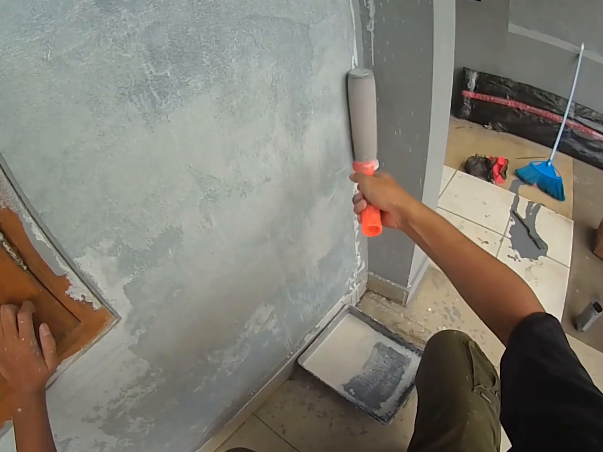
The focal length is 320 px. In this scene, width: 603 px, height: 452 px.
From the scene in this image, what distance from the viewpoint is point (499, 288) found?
1.206ft

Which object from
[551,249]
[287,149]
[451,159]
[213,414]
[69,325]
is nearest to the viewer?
[69,325]

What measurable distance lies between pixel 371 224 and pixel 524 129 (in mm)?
2166

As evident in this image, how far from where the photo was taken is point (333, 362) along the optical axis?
953mm

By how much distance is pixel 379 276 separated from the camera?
3.531 feet

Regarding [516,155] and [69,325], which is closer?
[69,325]

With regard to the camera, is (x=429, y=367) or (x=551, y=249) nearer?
(x=429, y=367)

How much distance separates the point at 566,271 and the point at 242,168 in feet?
4.828

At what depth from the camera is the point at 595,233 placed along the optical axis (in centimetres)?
124.5

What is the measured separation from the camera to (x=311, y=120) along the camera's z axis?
0.587 meters

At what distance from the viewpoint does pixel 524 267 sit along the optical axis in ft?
3.787

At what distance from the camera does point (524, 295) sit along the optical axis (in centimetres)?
35.2

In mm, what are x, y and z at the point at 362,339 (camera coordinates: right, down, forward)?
(202, 373, 992)

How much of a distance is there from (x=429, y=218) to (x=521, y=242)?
3.838ft

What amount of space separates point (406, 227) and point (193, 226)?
1.067 ft

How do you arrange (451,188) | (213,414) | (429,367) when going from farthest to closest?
(451,188) → (213,414) → (429,367)

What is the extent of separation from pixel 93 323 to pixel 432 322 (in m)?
1.030

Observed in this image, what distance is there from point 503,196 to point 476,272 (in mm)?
1409

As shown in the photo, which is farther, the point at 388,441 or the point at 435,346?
the point at 388,441

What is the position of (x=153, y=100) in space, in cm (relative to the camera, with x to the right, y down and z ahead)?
(-18.4, -15.6, 34.4)

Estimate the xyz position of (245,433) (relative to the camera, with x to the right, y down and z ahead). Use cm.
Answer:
(-17.8, 66.0, 85.1)

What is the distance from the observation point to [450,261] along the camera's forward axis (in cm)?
41.5

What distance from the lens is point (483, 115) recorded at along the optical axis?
1989mm
